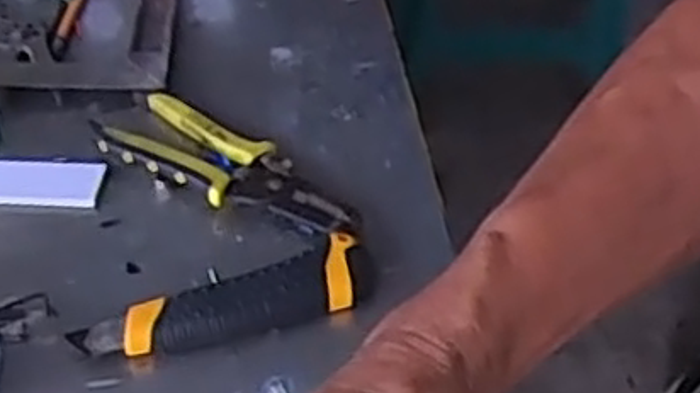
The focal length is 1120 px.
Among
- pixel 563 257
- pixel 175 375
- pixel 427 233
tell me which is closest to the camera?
pixel 563 257

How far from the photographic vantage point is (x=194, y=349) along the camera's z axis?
0.583 m

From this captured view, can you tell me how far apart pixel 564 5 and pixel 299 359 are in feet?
5.391

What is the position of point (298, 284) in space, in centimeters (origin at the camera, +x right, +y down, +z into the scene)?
(-2.8, 4.7, 60.0)

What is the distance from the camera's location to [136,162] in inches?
25.82

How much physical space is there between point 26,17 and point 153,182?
177mm

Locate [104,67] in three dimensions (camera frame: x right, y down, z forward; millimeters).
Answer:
(-157, -82, 719)

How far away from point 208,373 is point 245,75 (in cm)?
21.8

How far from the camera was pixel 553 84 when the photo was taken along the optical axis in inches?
68.37

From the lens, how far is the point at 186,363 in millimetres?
580

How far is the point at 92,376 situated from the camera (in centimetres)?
57.3

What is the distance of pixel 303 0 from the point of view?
2.584ft

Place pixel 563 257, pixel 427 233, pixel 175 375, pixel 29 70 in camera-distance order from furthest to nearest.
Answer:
pixel 29 70
pixel 427 233
pixel 175 375
pixel 563 257

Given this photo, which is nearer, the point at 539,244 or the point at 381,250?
the point at 539,244

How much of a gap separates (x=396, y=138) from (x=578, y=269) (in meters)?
0.349

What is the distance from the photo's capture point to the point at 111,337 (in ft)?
1.892

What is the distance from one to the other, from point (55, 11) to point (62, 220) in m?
0.178

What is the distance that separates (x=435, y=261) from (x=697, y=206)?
0.263 m

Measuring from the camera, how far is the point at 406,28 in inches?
76.34

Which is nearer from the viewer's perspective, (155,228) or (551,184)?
(551,184)

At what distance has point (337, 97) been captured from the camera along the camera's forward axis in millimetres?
717

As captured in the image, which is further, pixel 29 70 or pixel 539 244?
pixel 29 70

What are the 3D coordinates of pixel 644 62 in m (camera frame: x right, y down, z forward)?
(0.100, -0.045, 0.388)
